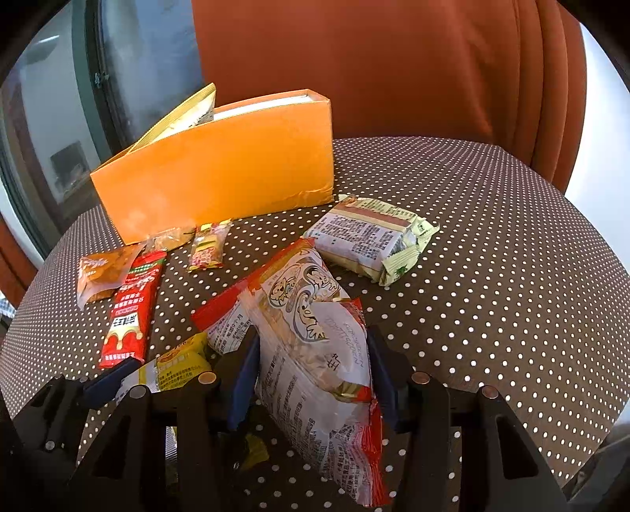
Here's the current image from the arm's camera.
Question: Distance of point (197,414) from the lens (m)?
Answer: approx. 0.054 m

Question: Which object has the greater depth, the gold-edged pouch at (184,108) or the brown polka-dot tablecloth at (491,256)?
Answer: the gold-edged pouch

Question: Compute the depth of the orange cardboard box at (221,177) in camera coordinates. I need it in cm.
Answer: approx. 21.0 cm

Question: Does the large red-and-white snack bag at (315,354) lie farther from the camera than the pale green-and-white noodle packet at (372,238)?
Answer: no

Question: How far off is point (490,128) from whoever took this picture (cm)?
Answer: approx. 38.6 cm

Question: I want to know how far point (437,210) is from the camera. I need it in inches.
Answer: approx. 9.0 in

